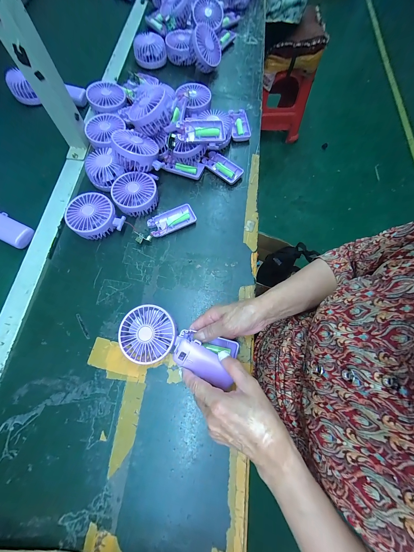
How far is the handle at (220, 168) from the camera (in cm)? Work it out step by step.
Edges: (204, 157), (238, 180)
Real span ~ 9.2 cm
Span in the image = sqrt((238 - 204)**2 + (180 - 157)**2) = 41 px
Focal length ~ 210 px
Distance from the camera = focal length * real span / span in the image = 210 * 9.2 / 41 = 47.1 cm
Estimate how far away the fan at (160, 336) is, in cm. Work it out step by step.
Edges: (122, 320), (236, 355)
Real span ~ 18.1 cm
Span in the image = sqrt((236 - 122)**2 + (355 - 320)**2) = 119 px
Distance from the camera = focal length * real span / span in the image = 210 * 18.1 / 119 = 31.9 cm
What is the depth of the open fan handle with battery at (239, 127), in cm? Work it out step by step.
Edges: (238, 110), (242, 142)
Real span ~ 7.7 cm
Span in the image = sqrt((242 - 238)**2 + (142 - 110)**2) = 32 px
Distance from the camera = focal length * real span / span in the image = 210 * 7.7 / 32 = 50.5 cm
